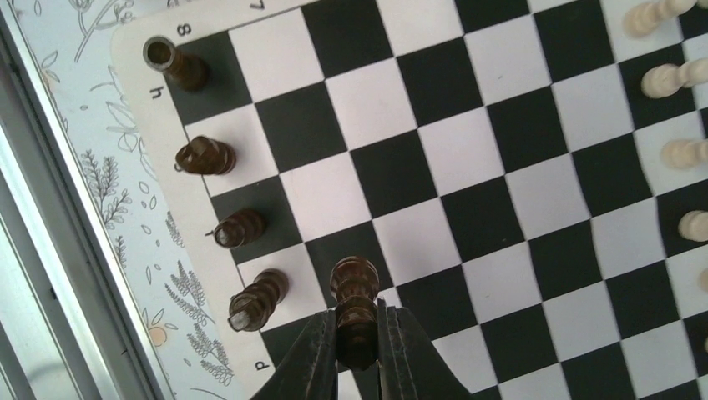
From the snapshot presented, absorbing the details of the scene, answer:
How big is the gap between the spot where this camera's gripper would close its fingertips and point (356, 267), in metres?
0.028

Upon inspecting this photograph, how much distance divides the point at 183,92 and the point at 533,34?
0.179 metres

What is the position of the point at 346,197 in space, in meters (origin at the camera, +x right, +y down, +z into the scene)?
(-0.005, -0.003, 0.184)

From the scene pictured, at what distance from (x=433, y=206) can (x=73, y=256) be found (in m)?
0.186

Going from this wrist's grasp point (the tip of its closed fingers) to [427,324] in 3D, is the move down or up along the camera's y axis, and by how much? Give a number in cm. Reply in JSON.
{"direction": "down", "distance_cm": 3.1}

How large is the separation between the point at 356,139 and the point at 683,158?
0.172m

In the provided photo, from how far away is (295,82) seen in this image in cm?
17.8

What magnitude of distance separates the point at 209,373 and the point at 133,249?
0.252 feet

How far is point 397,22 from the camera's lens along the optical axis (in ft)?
0.584

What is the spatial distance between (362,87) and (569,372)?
195mm

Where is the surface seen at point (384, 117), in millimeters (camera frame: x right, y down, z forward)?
(15, -43, 182)

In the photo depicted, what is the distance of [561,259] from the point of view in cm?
19.4

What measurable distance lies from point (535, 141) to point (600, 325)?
110 mm

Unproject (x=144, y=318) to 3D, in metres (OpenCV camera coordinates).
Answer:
(-0.110, 0.060, 0.186)

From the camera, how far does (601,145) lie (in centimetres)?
18.9

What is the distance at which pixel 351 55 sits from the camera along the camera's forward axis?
7.02 inches

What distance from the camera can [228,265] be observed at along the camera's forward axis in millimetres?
184

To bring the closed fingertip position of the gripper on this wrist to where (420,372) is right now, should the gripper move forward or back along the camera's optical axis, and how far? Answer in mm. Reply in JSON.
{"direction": "back", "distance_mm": 35}

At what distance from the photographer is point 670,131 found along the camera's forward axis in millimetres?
191

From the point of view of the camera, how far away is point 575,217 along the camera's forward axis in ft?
0.630

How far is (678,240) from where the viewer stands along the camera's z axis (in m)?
0.197

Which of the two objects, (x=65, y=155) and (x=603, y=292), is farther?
(x=603, y=292)

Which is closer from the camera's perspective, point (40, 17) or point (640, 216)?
point (40, 17)

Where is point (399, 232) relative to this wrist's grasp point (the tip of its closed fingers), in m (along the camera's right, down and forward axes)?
(0.021, -0.019, 0.092)
